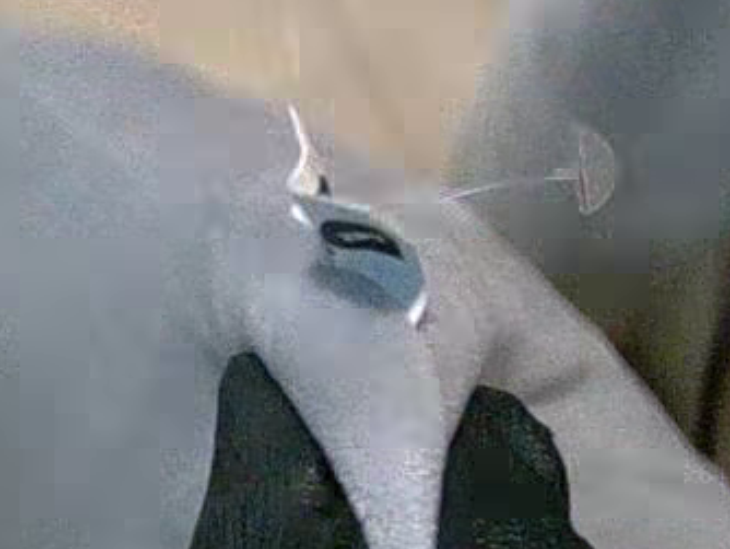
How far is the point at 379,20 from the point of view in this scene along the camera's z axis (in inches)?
35.31

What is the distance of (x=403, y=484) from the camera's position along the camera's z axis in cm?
6.6

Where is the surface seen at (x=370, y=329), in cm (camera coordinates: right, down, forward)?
(0.0, 0.5, 7.6)

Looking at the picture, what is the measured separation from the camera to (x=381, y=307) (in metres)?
0.078

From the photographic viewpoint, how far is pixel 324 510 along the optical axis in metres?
0.065

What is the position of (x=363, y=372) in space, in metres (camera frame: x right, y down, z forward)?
(0.000, 0.008, 0.073)

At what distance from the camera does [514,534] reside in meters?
0.063

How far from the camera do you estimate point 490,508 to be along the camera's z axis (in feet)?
0.212

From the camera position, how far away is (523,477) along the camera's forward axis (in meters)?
0.067

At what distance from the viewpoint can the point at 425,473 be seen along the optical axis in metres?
0.066

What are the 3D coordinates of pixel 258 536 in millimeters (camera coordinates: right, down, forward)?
(-8, 19, 64)

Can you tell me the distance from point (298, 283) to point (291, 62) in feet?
2.629

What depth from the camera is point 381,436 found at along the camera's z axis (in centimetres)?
6.8
